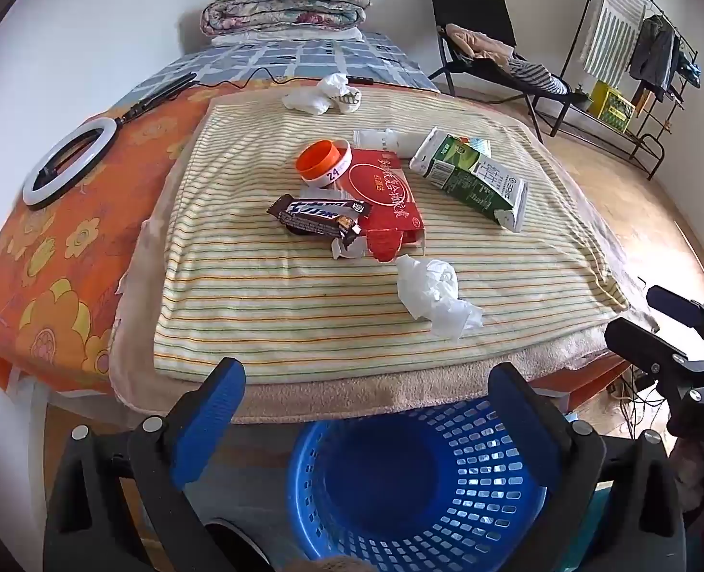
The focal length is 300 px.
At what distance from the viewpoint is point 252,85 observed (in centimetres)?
49.7

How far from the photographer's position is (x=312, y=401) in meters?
0.193

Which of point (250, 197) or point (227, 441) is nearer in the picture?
point (250, 197)

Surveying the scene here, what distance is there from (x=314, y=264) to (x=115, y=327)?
0.188m

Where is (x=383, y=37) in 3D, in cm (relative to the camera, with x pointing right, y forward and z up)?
(14.8, 113.1, 128.3)

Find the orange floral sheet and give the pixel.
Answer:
(48, 263)

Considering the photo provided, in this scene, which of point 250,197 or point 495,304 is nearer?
point 495,304

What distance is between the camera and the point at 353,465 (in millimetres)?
416

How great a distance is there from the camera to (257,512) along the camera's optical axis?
0.352 metres

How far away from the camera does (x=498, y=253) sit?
27.5 cm

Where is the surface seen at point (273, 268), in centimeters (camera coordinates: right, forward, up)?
(-6.4, 23.9, 1.5)

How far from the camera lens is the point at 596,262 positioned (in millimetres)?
292

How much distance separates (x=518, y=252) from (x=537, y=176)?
0.207 metres

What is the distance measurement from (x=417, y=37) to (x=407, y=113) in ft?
4.855

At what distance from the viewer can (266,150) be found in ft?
1.069

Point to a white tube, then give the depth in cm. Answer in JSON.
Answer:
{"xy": [378, 138], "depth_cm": 32.9}

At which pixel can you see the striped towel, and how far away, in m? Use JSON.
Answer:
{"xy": [275, 288], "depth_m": 0.232}

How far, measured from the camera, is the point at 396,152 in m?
0.331

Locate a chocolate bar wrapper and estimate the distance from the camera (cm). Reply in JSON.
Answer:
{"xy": [321, 215], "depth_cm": 24.0}

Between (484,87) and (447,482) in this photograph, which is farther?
(484,87)

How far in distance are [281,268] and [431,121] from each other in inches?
14.46
